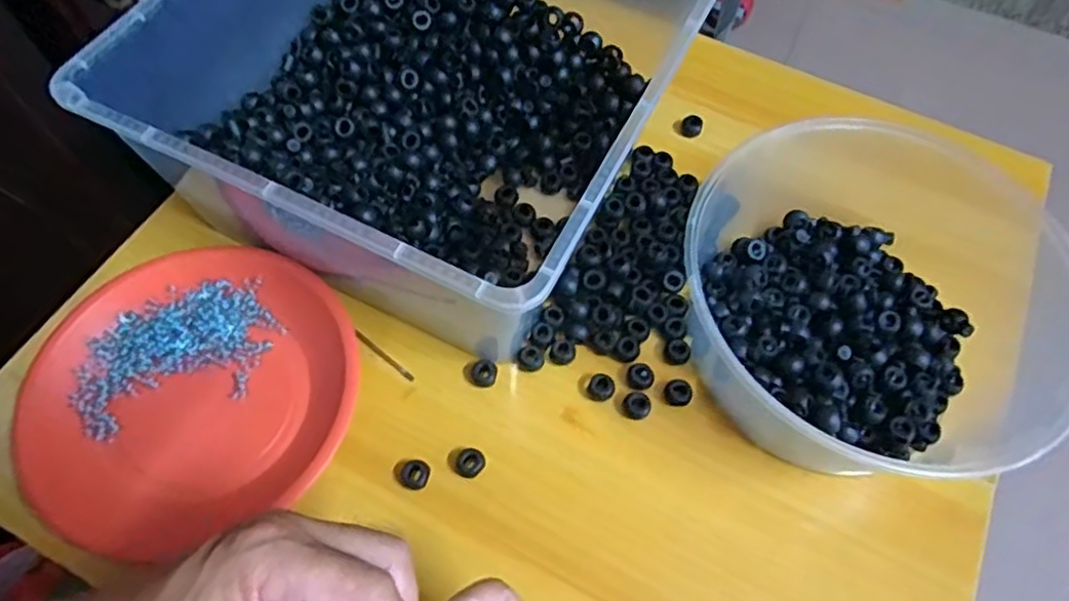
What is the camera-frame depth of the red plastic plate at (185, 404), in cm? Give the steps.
Edges: (15, 404), (354, 404)
Actual span parallel to the image plane ≈ 21.3 cm
Span in the image = 354 − 15 = 339 px
Focal length ≈ 670 px
Depth = focal length × actual span ÷ span in the image = 670 × 21.3 ÷ 339 = 42.1 cm
